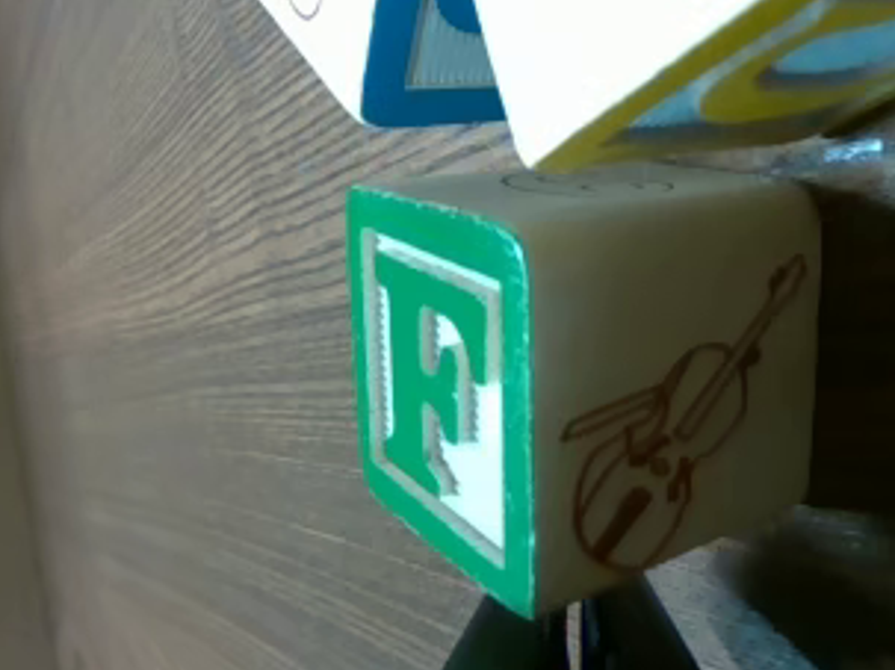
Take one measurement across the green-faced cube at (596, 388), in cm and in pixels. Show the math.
Physical span ≈ 4.0 cm
Opposite edges: (359, 400), (814, 378)
Span in pixels = √((814 − 359)² + (400 − 378)²) = 456 px
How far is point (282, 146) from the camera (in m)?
0.183
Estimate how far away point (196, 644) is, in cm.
30.5
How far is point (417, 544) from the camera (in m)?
0.157
